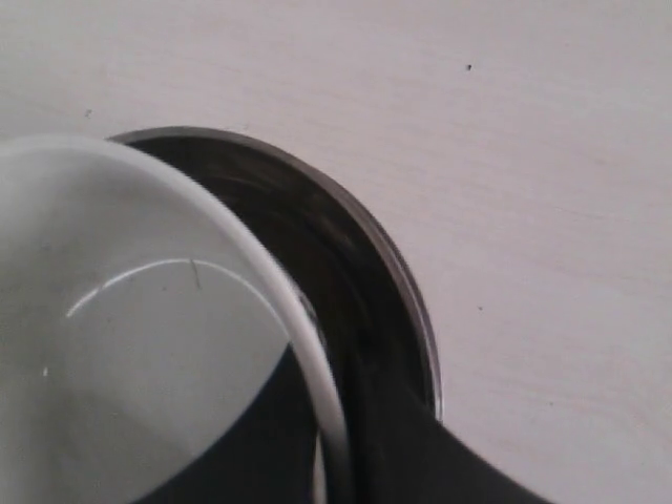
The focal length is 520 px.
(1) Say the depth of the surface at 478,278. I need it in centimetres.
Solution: 19.4 cm or so.
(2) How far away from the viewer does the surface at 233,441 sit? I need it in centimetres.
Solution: That's 7.4 cm.
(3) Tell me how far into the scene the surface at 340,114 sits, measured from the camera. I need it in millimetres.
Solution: About 215 mm from the camera.
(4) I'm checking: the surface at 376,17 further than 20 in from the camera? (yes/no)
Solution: no
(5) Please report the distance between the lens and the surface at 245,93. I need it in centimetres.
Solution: It's 22.7 cm away.
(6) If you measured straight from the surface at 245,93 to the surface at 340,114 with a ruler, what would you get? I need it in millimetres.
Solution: Roughly 45 mm.
